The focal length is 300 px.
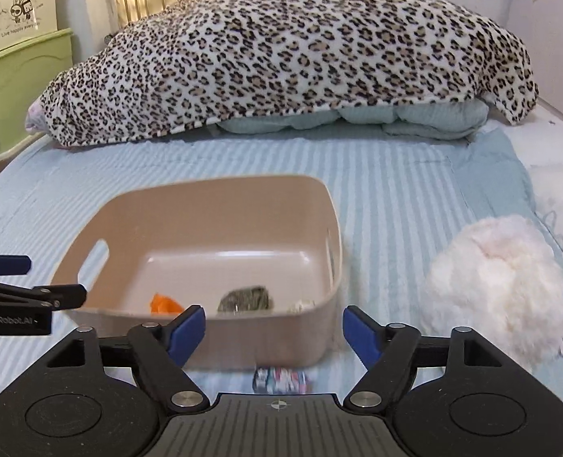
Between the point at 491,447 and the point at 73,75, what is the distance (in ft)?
3.704

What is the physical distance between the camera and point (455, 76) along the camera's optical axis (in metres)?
0.501

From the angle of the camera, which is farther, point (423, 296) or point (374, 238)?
point (374, 238)

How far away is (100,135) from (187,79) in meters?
0.352

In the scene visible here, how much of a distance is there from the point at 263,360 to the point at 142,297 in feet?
0.687

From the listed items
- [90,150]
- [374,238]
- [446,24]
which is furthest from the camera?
[90,150]

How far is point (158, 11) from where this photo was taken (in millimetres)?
1507

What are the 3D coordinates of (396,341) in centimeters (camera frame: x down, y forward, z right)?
(3.4, 8.1, 3.4)

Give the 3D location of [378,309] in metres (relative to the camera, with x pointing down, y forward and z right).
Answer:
(0.092, 0.327, 0.111)

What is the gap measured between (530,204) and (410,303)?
0.353m

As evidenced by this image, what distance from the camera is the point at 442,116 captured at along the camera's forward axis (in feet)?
1.933

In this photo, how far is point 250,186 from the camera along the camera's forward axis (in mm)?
368

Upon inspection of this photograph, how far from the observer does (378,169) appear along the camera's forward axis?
55.7 centimetres

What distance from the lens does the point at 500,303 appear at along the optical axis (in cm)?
21.0

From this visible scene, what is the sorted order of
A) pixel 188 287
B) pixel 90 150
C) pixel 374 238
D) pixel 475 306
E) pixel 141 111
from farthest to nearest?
pixel 90 150 > pixel 141 111 > pixel 374 238 > pixel 188 287 > pixel 475 306

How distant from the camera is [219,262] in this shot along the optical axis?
413 millimetres

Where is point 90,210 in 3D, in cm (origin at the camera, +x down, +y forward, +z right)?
(-4.0, 52.9, -39.0)

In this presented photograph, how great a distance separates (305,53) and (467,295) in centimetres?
55.3

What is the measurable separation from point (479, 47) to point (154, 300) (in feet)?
2.494

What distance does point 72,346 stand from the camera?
7.2cm

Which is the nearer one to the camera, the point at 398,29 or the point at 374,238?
the point at 374,238

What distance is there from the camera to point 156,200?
382mm

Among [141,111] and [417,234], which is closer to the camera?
[417,234]
